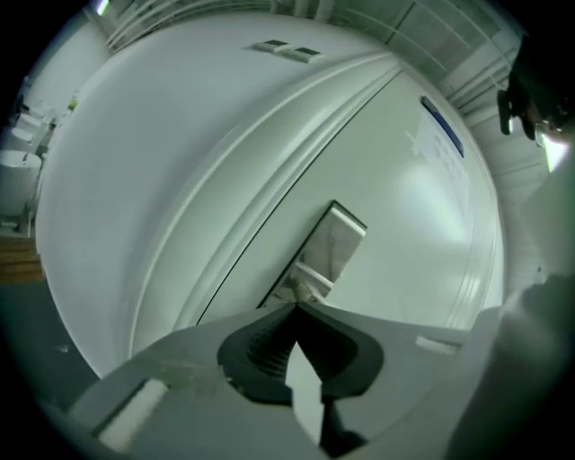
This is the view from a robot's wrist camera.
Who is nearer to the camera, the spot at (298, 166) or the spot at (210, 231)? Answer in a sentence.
When the spot at (298, 166) and the spot at (210, 231) are compared by distance to the camera, the closer is the spot at (210, 231).
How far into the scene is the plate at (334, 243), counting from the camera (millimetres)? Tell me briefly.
The camera is separated from the plate at (334, 243) by 178mm.
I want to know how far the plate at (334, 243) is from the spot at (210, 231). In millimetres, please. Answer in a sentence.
The plate at (334, 243) and the spot at (210, 231) sit about 159mm from each other.
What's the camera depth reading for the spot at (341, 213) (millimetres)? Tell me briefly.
The depth at the spot at (341, 213) is 179mm.
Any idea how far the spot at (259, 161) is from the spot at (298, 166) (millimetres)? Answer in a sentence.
Measured point to point, the spot at (259, 161) and the spot at (298, 166) are 53mm apart.
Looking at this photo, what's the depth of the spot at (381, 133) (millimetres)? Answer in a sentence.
The picture puts the spot at (381, 133) at a depth of 199mm.
